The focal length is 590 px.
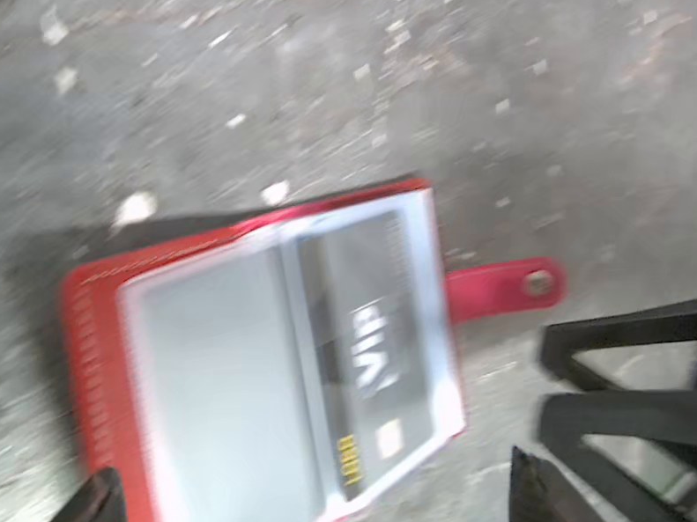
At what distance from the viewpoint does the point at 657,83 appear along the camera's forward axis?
18.40 inches

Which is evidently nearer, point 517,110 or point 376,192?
point 376,192

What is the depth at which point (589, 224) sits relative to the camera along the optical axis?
373 mm

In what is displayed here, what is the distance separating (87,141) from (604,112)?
0.344 m

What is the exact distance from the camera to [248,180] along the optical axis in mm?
197

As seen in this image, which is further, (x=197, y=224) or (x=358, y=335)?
(x=358, y=335)

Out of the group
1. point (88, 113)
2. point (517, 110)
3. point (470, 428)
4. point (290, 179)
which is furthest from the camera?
point (517, 110)

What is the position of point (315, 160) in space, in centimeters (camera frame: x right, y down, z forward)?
(-1.3, -3.6, 21.8)

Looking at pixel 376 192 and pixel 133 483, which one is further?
pixel 376 192

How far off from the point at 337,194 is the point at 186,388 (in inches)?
3.52

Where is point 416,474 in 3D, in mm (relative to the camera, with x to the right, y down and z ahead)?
(27, 79, 258)

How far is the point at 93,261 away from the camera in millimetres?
162

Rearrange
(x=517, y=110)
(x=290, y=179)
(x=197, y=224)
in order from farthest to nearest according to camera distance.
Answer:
(x=517, y=110) → (x=290, y=179) → (x=197, y=224)

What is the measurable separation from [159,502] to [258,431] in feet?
0.114

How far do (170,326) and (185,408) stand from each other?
22 mm

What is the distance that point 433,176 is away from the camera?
0.266m

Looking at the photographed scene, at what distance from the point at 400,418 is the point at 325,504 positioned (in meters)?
0.042

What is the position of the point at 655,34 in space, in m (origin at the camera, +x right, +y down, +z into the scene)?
(0.248, -0.173, 0.469)

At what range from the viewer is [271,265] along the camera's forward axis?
0.193 meters

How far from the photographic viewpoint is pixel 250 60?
197mm

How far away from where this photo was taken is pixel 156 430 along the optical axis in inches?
6.60

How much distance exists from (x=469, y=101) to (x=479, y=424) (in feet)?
0.470

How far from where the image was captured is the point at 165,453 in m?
0.170
